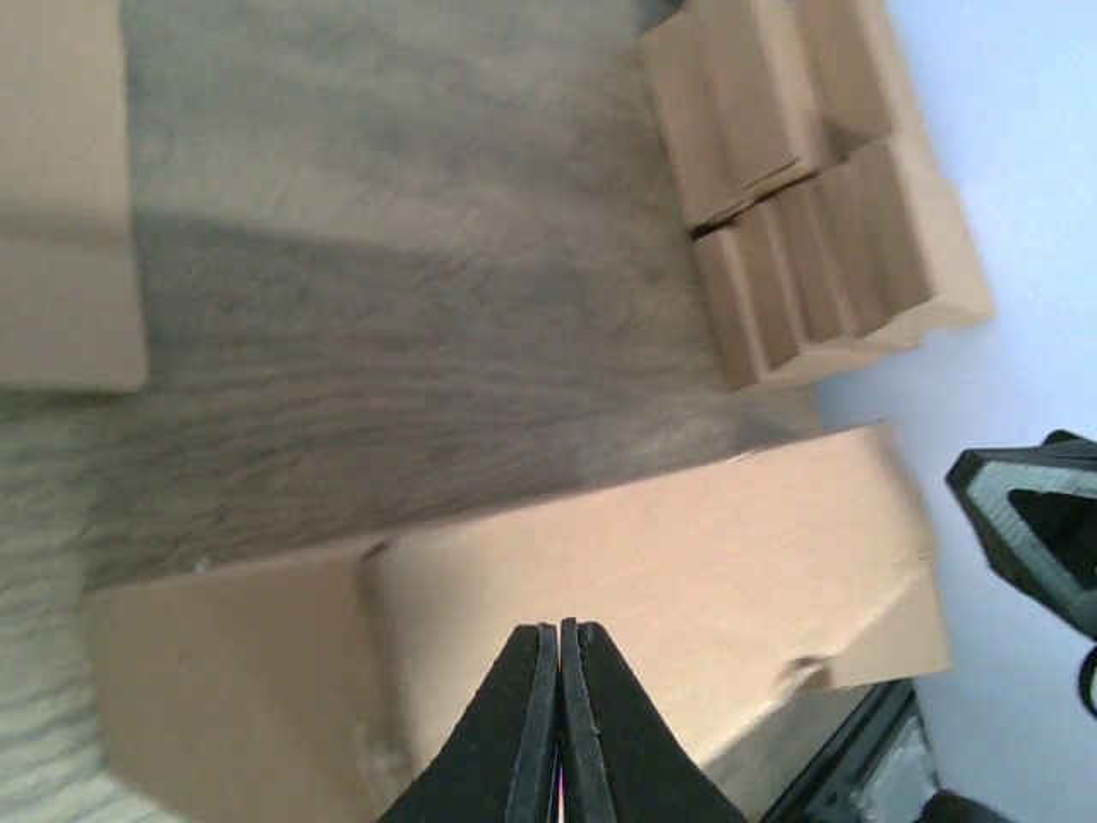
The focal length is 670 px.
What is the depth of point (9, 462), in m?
0.22
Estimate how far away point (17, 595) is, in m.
0.21
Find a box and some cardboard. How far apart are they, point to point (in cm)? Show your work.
Box: pixel (854, 52), depth ≈ 57.6 cm
Cardboard: pixel (710, 192), depth ≈ 57.0 cm
Difference in the image plane ≈ 17.9 cm
Depth difference = 57.6 - 57.0 = 0.6 cm
Straight-line distance = sqrt(difference in the image plane^2 + depth difference^2) = sqrt(17.9^2 + 0.6^2) = 17.9 cm
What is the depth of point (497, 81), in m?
0.45
